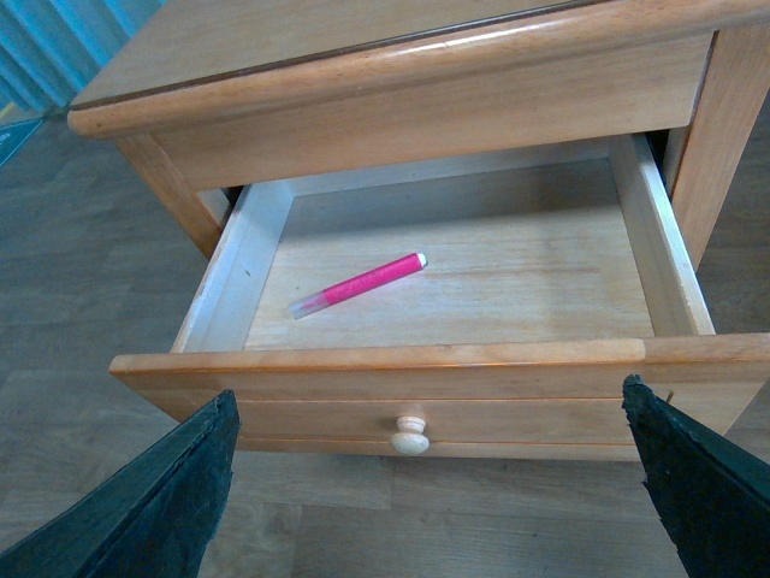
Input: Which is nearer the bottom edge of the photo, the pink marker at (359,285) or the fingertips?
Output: the fingertips
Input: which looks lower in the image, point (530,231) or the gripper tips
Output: the gripper tips
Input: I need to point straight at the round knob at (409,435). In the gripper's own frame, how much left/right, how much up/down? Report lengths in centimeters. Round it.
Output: 1 right; 15 down
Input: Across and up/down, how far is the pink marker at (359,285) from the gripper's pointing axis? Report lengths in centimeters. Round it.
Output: 3 left; 14 down
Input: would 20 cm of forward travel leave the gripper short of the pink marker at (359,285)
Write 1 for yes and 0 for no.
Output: 1
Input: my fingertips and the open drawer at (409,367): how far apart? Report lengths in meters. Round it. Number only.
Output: 0.16
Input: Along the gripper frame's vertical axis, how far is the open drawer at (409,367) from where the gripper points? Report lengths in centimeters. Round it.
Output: 9 down
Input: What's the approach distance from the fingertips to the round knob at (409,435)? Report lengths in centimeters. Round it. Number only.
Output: 14
